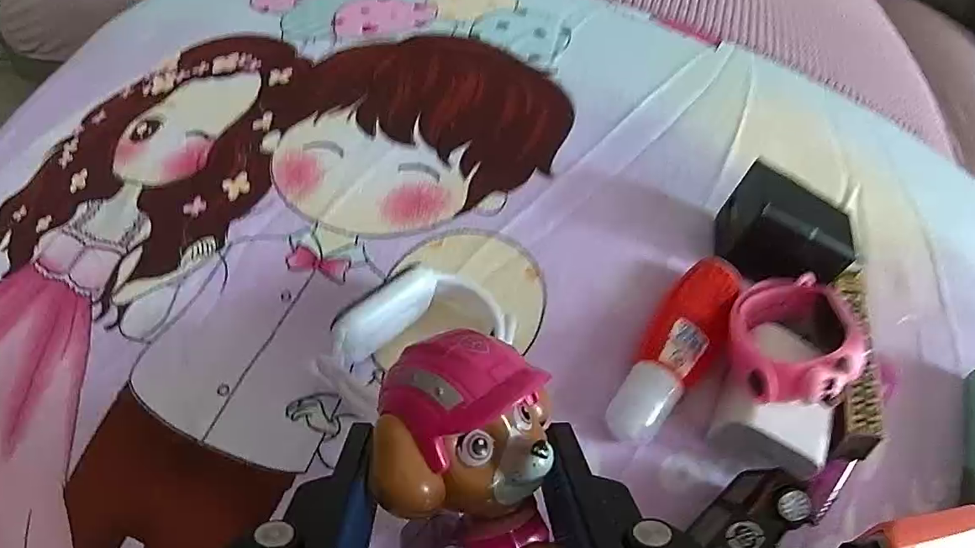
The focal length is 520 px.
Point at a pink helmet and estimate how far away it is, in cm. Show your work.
Position in the image: (450, 382)
Edge pixels: (406, 425), (503, 342)
Size in the image = sqrt((503 - 406)^2 + (425 - 342)^2) = 128 px
True size: about 2.7 cm
Depth = focal length * true size / size in the image = 520 * 2.7 / 128 = 11.0 cm
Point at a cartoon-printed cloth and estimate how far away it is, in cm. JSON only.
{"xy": [81, 367], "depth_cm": 17.3}
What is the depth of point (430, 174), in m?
0.216
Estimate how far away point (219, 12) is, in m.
0.299
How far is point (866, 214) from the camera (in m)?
0.207
